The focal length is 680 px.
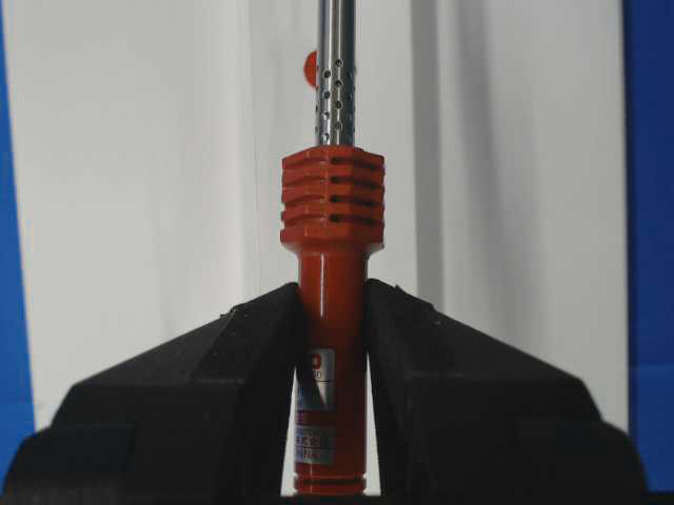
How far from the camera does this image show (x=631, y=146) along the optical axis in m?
0.261

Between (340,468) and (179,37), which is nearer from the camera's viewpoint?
(340,468)

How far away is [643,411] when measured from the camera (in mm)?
276

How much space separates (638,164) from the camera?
262 millimetres

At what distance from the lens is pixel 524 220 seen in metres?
0.261

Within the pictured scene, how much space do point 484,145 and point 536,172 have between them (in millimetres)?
22

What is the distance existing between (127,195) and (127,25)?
61 mm

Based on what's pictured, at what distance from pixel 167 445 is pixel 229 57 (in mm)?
201

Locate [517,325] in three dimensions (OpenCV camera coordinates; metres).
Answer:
(0.072, 0.025, 0.266)

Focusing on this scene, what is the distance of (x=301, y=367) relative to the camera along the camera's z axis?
0.501 feet

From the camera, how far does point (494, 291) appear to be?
264mm

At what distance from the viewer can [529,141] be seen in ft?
0.844

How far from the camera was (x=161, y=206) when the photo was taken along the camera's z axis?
25.5 cm

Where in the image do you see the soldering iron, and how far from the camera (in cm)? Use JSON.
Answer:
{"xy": [332, 264], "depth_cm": 15.2}

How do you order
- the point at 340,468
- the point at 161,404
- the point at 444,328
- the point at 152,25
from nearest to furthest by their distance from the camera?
the point at 161,404 → the point at 444,328 → the point at 340,468 → the point at 152,25

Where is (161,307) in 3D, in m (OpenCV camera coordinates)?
(-0.065, 0.017, 0.260)

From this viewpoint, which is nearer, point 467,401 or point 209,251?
point 467,401

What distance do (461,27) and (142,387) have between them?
21.0 centimetres
